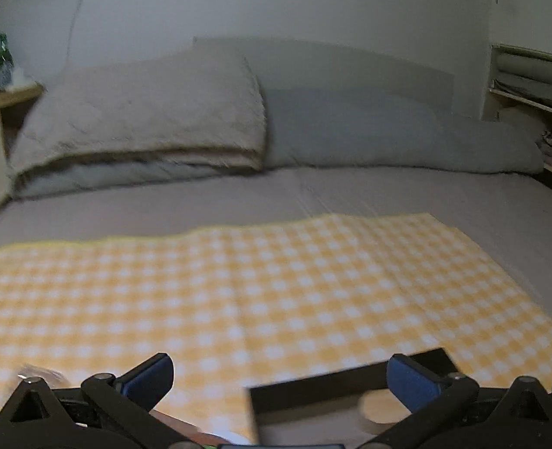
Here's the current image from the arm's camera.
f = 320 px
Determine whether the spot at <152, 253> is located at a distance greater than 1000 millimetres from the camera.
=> No
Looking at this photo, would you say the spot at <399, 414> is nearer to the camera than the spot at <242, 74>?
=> Yes
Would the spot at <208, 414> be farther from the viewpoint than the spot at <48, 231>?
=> No
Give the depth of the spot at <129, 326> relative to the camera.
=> 375 millimetres
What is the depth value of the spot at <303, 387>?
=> 249 millimetres
